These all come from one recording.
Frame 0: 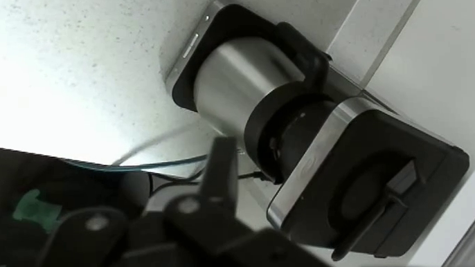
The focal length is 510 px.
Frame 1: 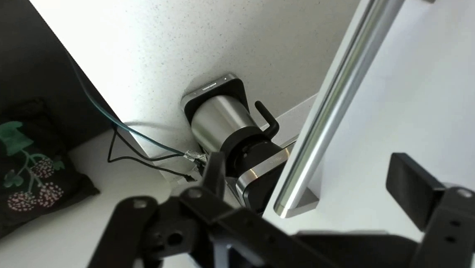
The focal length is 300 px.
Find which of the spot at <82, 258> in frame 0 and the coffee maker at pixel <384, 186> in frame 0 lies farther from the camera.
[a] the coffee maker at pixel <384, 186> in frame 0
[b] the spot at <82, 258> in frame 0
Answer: a
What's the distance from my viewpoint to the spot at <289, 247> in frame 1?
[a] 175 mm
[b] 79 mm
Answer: b
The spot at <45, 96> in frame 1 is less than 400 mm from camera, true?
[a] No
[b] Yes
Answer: a
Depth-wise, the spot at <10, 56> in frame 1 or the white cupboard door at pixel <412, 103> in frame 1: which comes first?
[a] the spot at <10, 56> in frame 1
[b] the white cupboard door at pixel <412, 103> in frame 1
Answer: b
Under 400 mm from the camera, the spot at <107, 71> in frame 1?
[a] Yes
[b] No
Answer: b
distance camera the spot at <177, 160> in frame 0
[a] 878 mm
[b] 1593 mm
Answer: a
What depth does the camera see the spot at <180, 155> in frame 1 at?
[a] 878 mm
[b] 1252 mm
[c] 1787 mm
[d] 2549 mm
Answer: a
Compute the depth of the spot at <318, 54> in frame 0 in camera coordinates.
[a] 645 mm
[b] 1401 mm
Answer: a
